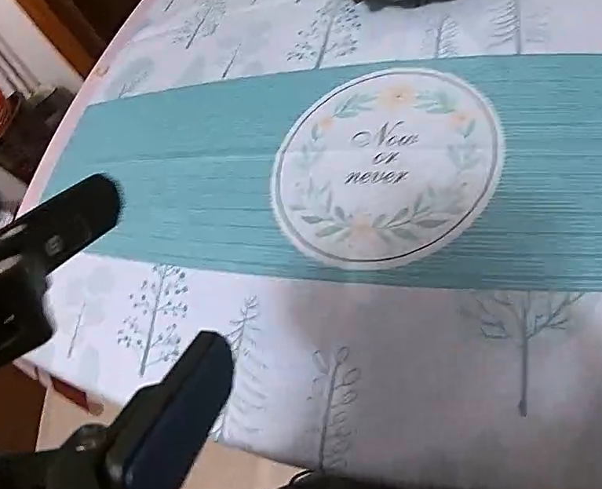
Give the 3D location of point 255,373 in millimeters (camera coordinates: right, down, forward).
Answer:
(-38, 98, 360)

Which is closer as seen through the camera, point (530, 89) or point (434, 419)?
point (434, 419)

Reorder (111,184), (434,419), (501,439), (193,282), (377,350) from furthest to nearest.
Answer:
(193,282), (377,350), (434,419), (501,439), (111,184)

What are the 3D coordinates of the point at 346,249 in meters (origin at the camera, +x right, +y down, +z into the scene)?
(0.035, 0.004, 0.371)

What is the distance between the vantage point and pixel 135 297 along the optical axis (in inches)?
17.68

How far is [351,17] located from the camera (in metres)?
0.504

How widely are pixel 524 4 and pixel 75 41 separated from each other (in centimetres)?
141.3

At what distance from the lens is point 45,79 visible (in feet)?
4.969

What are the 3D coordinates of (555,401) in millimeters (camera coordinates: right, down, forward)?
(152, 103, 258)

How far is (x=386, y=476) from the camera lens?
0.939 ft

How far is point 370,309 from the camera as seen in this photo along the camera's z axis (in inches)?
13.44

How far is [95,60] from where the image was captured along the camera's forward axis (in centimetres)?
142.3

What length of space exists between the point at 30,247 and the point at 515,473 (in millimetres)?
278

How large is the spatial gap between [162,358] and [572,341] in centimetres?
32.7

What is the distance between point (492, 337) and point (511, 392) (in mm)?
40

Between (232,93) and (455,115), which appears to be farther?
(232,93)

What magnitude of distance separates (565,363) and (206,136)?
1.351ft

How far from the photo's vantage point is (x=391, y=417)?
11.88 inches

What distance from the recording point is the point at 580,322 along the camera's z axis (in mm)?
270

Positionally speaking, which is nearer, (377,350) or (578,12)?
(377,350)

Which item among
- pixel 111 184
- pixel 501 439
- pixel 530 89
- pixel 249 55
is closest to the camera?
pixel 111 184

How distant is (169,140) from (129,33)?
35.1cm

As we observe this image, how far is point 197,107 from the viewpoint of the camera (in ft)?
1.775
